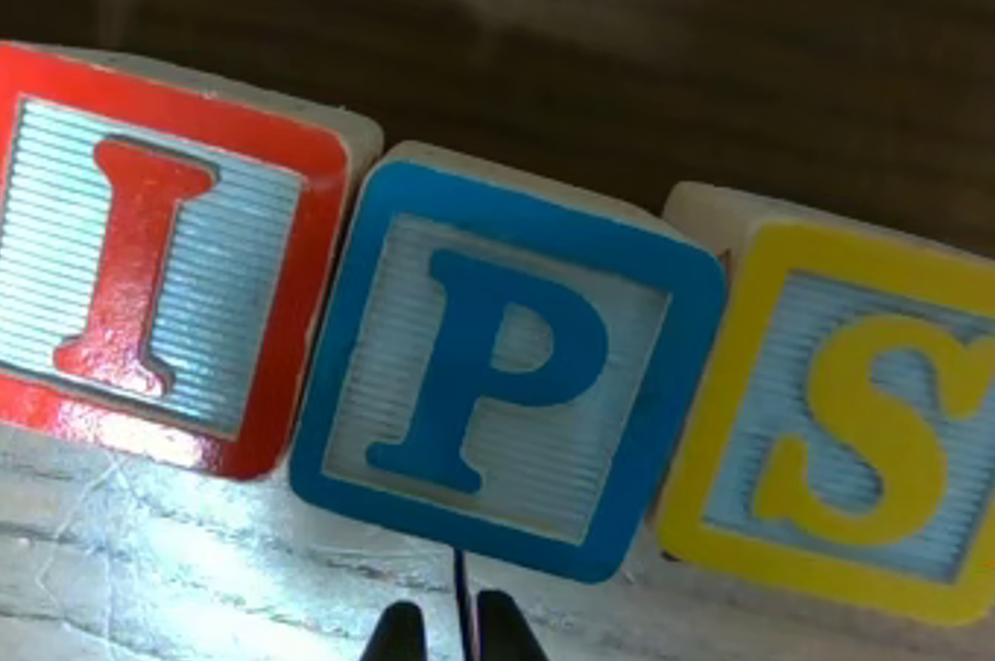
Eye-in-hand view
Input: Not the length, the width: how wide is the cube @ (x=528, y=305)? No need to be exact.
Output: I'd put it at 3 centimetres.
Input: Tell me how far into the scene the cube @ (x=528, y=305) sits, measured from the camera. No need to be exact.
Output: Somewhere near 7 centimetres.
